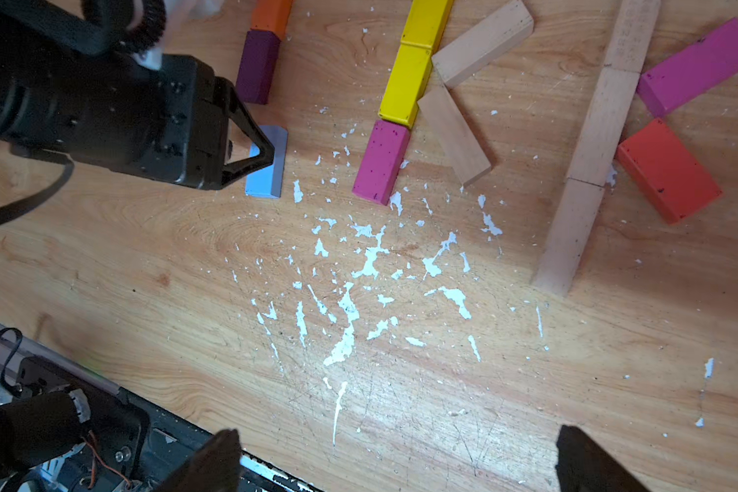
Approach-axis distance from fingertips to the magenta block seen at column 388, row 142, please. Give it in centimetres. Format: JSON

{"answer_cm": 22.1}

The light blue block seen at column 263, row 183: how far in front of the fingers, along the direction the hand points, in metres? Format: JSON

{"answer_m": 0.244}

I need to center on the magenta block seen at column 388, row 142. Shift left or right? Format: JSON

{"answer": "left"}

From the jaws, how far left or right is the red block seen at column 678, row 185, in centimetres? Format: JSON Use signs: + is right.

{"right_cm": 17.8}

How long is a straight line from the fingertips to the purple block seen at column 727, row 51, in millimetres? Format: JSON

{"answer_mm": 296}

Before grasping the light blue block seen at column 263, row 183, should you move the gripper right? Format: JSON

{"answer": false}

